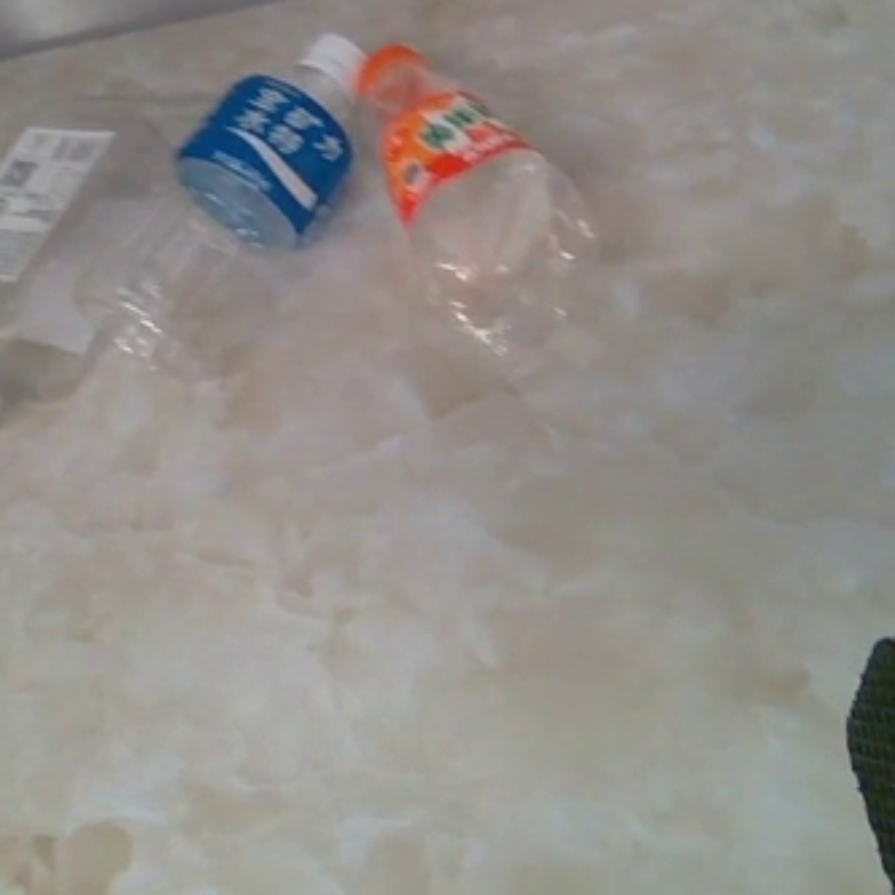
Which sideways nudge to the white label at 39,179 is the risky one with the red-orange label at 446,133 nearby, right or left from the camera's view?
Right.
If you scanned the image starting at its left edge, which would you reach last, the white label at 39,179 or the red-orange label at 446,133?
The red-orange label.
